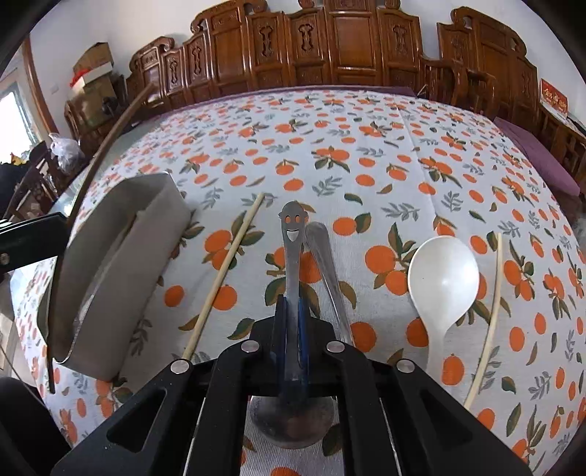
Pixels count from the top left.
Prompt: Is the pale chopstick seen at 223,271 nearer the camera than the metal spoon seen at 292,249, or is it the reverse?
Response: The metal spoon.

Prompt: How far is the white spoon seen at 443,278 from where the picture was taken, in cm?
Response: 13.2 centimeters.

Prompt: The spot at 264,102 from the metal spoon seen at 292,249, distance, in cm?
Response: 48.6 centimeters.

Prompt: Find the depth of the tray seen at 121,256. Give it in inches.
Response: 5.4 inches.

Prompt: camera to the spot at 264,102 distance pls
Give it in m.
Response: 0.468 meters.

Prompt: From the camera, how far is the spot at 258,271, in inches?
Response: 6.8 inches.

